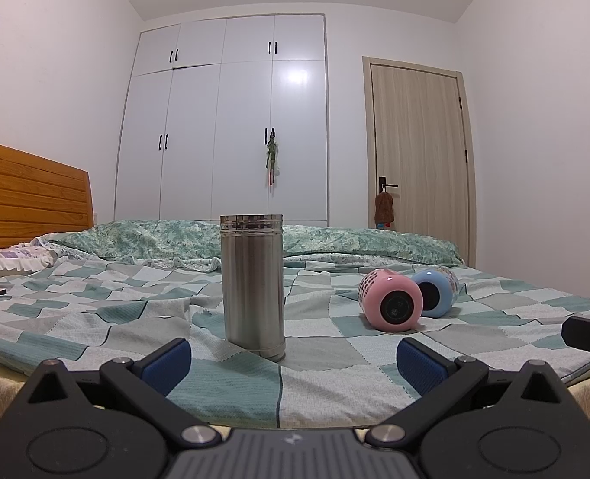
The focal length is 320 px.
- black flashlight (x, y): no black flashlight visible
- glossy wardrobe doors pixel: x=296, y=78
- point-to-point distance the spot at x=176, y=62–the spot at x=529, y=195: 9.4ft
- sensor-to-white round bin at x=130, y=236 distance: no white round bin in this image
